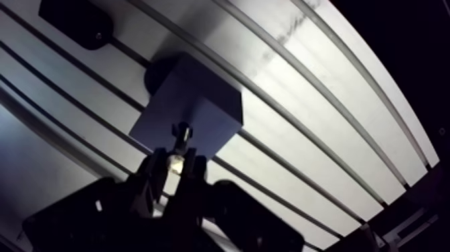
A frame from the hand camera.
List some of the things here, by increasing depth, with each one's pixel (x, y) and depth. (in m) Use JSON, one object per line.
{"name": "black plastic part", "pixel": [251, 226], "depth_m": 0.103}
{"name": "purple box", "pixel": [183, 88], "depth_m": 0.199}
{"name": "black plastic part", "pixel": [179, 131], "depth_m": 0.201}
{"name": "black plastic part", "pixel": [85, 23], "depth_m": 0.226}

